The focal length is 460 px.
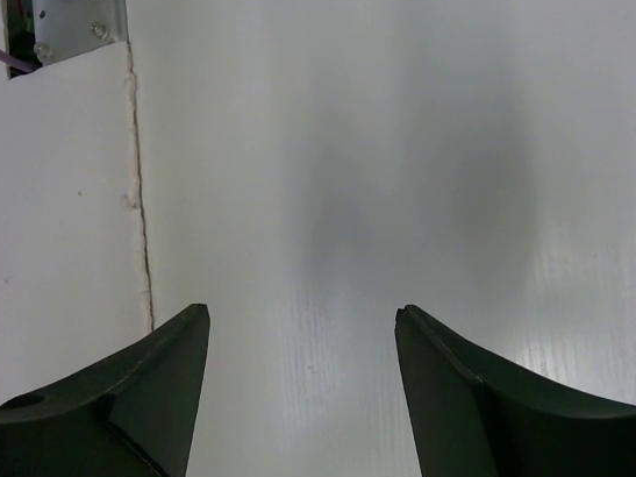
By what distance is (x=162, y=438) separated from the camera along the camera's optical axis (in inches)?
3.94

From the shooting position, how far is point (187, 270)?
1.079 ft

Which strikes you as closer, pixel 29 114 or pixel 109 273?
pixel 109 273

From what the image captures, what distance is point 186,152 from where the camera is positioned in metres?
0.329

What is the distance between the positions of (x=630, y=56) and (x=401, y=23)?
0.122 m

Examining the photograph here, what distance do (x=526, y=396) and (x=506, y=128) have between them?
212mm

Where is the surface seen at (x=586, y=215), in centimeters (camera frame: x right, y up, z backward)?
(14.1, 1.2, -24.2)

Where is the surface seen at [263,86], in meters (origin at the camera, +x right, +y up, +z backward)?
(-0.037, 0.102, -0.308)

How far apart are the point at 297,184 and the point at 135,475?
23.0 centimetres

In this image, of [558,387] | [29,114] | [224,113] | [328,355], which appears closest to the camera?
[558,387]

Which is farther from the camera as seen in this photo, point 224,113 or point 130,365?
point 224,113

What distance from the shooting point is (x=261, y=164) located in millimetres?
308

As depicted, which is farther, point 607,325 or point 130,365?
point 607,325

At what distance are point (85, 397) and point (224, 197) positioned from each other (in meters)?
0.250

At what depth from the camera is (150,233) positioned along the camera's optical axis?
1.117 ft

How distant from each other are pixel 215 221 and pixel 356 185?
0.341ft

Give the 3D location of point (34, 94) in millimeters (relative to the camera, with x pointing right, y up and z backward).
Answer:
(-238, 121, -378)

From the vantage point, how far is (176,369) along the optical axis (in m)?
0.111

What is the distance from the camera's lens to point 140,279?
0.340 meters

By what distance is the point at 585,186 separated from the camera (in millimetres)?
242

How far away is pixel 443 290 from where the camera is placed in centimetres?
26.7

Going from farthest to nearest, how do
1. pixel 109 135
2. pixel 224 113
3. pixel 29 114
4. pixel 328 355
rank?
pixel 29 114
pixel 109 135
pixel 224 113
pixel 328 355

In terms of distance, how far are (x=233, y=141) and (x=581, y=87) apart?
0.692ft
